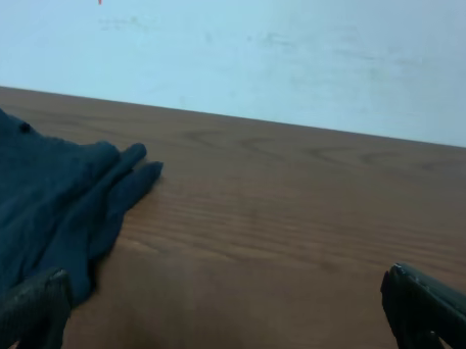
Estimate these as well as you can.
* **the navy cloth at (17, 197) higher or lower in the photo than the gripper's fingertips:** higher
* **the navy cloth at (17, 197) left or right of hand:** left
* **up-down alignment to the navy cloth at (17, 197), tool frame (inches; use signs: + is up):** -3
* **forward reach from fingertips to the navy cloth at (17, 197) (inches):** 7
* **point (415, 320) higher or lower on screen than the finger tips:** lower
